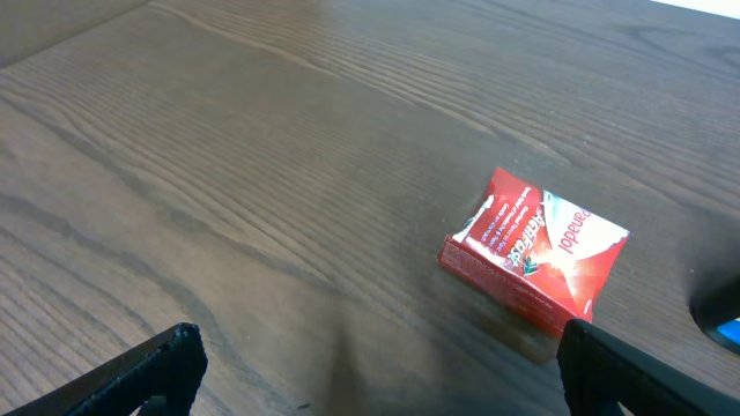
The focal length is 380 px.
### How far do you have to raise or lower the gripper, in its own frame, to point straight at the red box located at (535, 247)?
down 3.7cm

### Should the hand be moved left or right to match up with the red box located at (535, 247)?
right

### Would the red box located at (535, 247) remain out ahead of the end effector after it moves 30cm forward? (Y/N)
N

